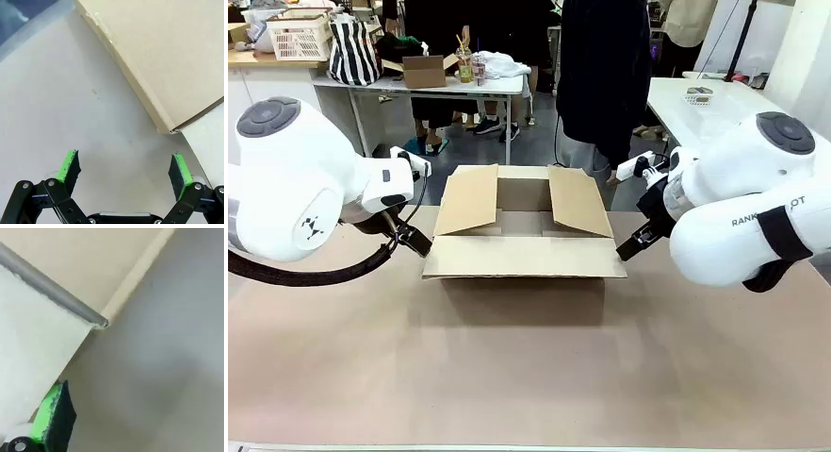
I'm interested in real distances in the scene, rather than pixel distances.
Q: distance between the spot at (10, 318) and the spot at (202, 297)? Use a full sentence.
From the spot at (10, 318) to the spot at (202, 297) it is 165 millimetres.
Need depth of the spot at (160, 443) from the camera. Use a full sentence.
Along the camera's viewing axis, the spot at (160, 443) is 253 millimetres out.
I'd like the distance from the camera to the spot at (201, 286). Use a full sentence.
The range from the camera to the spot at (201, 286) is 253 millimetres.
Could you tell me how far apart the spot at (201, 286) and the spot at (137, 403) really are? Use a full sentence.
In the real scene, the spot at (201, 286) and the spot at (137, 403) are separated by 107 millimetres, point to point.
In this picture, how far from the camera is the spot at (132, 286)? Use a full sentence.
The spot at (132, 286) is at a depth of 147 millimetres.
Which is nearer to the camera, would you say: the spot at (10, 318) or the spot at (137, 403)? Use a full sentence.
Between the spot at (10, 318) and the spot at (137, 403), the one closer to the camera is the spot at (10, 318).
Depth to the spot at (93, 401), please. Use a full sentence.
Measured from the camera, the spot at (93, 401) is 252 millimetres away.
